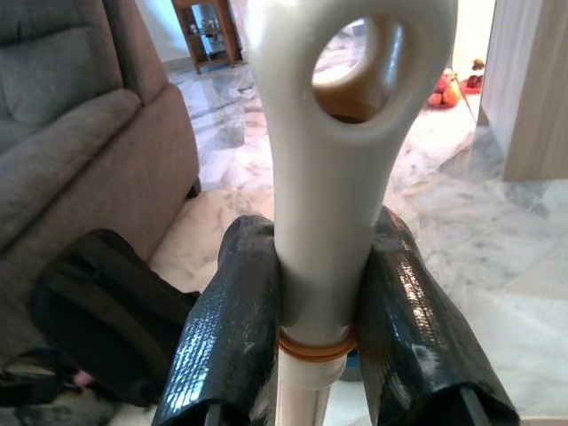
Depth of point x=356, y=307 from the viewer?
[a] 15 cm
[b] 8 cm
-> [b] 8 cm
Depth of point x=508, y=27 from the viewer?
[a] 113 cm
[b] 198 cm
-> [a] 113 cm
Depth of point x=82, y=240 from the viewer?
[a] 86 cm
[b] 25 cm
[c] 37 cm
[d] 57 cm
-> [a] 86 cm
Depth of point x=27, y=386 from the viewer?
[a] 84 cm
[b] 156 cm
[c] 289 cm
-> [a] 84 cm
